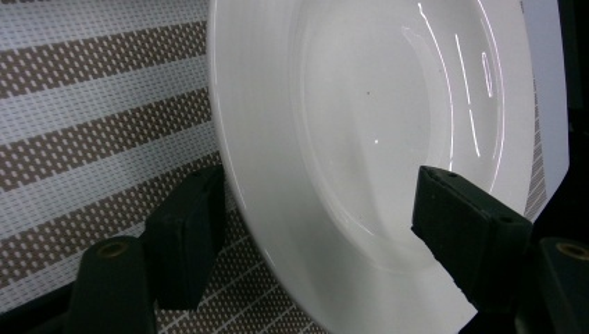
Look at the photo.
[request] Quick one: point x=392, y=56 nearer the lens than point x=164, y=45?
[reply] No.
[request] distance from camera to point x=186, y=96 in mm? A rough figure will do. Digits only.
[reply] 104
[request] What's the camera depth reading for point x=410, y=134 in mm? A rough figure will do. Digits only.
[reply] 163
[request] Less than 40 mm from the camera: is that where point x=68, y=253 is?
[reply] No.
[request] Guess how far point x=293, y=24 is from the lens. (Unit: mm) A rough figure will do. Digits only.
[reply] 97
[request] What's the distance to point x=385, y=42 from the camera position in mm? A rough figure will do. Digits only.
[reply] 150
